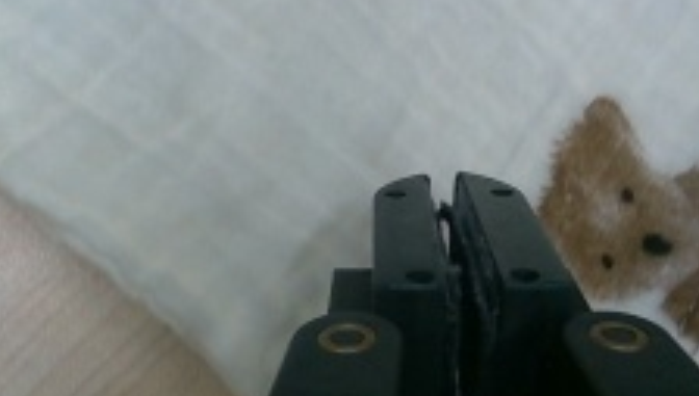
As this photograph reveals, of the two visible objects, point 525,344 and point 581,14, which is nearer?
point 525,344

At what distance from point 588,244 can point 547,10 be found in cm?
4.7

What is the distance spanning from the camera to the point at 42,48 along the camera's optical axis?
0.123 m

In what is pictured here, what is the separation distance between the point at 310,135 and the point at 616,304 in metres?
0.062

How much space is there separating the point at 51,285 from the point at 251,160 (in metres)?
0.038

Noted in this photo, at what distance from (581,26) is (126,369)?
105 millimetres

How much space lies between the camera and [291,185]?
0.392ft

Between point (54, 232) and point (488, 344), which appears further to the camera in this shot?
point (54, 232)

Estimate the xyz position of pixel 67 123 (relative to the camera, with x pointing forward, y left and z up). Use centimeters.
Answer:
(12.0, 4.8, 1.3)

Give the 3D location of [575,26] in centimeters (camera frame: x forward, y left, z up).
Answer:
(13.3, -4.5, 3.4)

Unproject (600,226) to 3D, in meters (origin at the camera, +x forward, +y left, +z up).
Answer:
(0.122, -0.046, -0.005)

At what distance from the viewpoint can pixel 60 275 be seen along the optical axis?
112mm

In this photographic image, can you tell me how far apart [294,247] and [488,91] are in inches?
1.84

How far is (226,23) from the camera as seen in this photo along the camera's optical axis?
0.419ft

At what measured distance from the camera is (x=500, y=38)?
0.131 metres

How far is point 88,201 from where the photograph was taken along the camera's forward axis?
0.116 m

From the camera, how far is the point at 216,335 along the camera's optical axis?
0.365 ft

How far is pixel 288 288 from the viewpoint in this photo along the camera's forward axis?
0.114 m

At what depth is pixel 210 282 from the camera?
0.114m

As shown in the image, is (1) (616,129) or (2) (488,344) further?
(1) (616,129)

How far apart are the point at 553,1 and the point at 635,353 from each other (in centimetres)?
8.6
